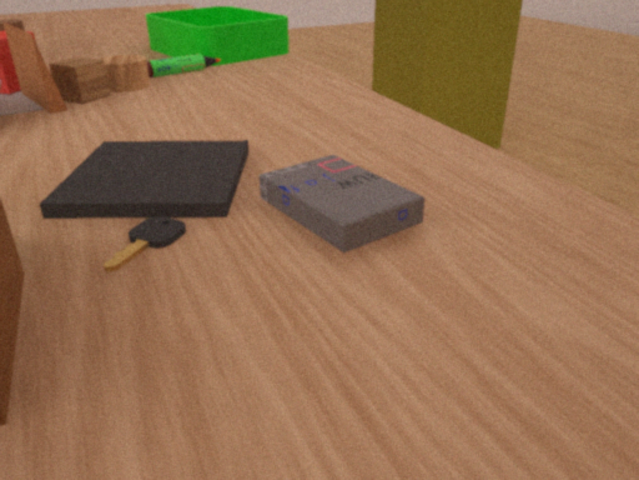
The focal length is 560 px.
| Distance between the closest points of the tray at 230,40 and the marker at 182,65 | 1.0 centimetres |
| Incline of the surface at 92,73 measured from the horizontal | 90 degrees |
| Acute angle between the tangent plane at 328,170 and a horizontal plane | 0 degrees |
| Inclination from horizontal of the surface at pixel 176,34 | 90 degrees |
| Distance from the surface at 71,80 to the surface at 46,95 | 3.5 centimetres |
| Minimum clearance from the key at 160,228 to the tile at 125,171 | 0.6 centimetres |
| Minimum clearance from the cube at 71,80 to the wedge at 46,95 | 0.5 centimetres |
